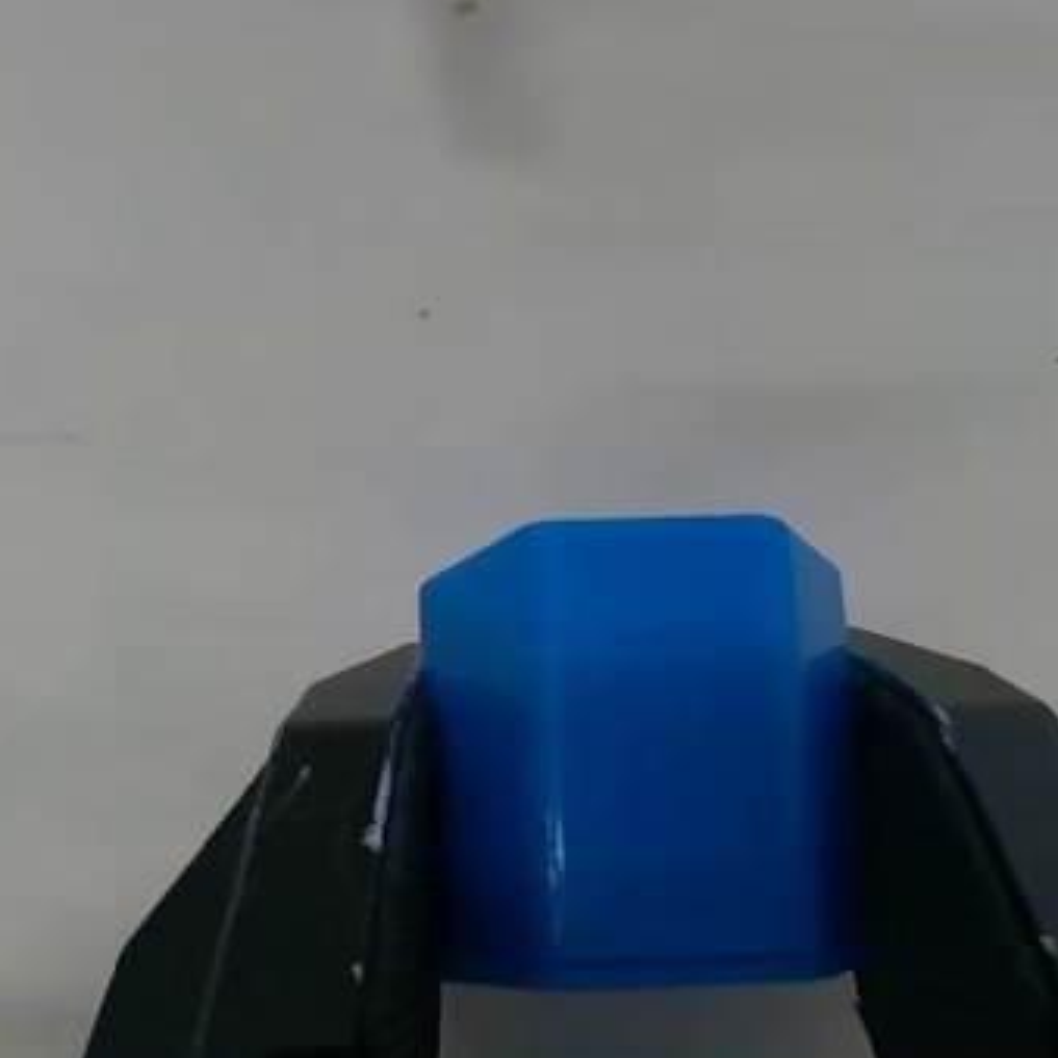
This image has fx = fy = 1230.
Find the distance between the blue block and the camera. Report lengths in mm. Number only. 78
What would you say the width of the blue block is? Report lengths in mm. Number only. 28
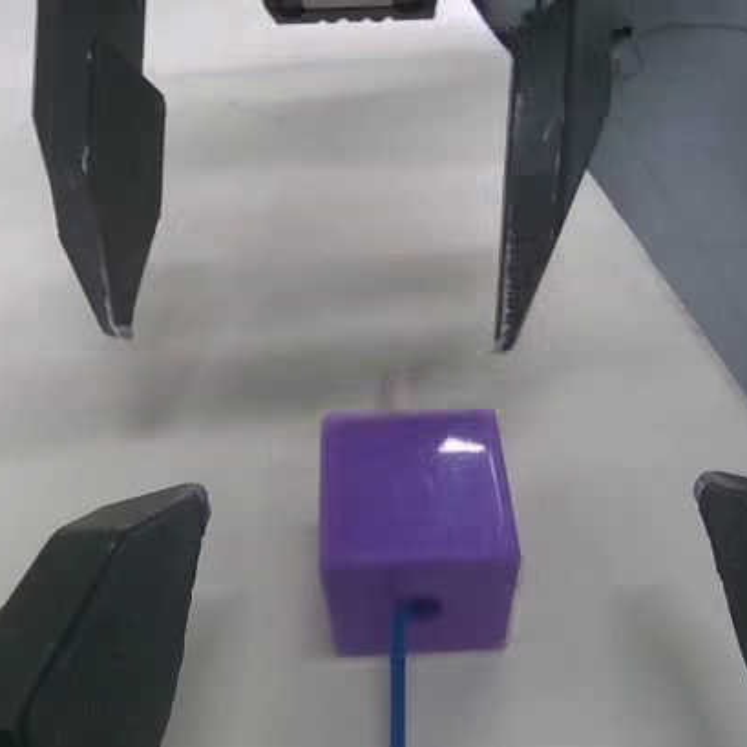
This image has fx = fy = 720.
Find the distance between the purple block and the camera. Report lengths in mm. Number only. 106
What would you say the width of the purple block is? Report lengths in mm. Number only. 28
